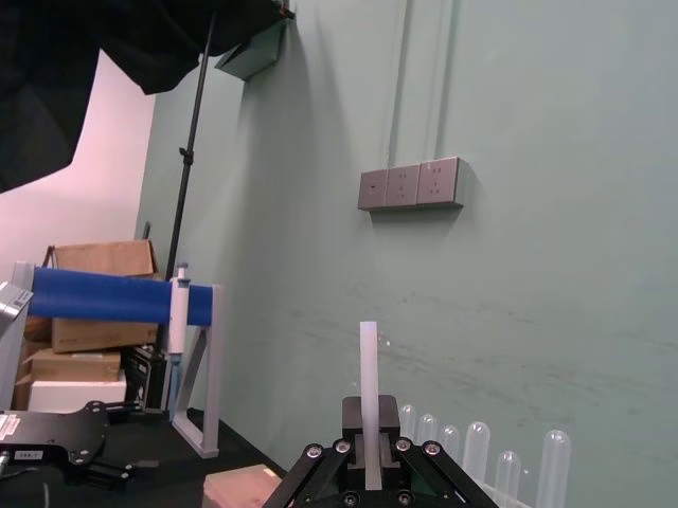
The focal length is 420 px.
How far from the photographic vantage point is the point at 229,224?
155.1cm

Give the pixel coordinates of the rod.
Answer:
[368,382]

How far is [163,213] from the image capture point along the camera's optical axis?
7.117 ft

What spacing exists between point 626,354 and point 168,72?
1280 mm

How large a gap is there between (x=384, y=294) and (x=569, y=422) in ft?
1.40

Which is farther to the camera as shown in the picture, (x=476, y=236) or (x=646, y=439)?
(x=476, y=236)

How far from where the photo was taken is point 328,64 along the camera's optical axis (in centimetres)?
119.3

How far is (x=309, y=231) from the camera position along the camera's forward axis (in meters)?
1.16

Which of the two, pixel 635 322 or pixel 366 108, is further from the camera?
pixel 366 108

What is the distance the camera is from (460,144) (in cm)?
81.7

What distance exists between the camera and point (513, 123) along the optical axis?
2.417ft

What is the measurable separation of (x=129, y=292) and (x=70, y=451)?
0.29m

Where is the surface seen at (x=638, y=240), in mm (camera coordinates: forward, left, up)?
(571, -408, 28)

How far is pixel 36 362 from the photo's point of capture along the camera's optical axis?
1.54 m

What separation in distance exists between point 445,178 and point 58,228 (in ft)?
7.45

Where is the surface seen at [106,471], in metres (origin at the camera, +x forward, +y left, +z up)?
(0.381, 0.218, -0.195)

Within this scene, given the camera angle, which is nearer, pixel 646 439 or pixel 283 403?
pixel 646 439

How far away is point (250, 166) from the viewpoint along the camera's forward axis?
148.3 centimetres
